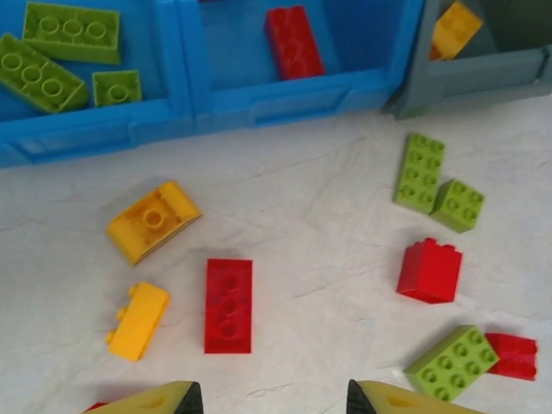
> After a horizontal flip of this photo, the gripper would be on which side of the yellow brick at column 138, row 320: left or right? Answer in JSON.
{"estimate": "left"}
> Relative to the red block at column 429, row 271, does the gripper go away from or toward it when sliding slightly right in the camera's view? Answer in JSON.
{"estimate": "toward"}
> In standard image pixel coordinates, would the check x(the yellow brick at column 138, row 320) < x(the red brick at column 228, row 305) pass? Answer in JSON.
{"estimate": "yes"}
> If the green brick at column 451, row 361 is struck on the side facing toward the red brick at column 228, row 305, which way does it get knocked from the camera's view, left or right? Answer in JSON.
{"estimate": "right"}
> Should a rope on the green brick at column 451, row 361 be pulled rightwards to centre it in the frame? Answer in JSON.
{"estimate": "no"}
